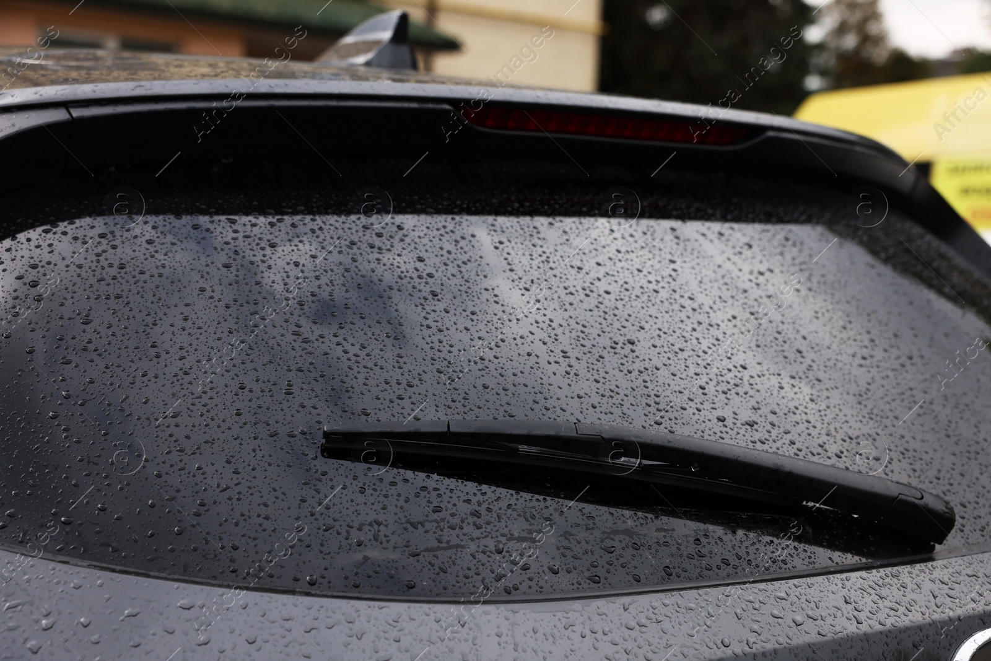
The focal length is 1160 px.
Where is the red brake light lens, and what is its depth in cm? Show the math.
Pixel: (607, 127)
Opposite edges: (462, 113), (749, 137)
Span in pixels = √((749 - 462)² + (137 - 113)²) = 288 px
True span ≈ 32.0 cm
Distance = focal length × true span / span in pixels = 1160 × 32.0 / 288 = 128.9 cm
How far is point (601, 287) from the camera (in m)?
1.196
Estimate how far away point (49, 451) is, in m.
0.964
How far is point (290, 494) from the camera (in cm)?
98.0
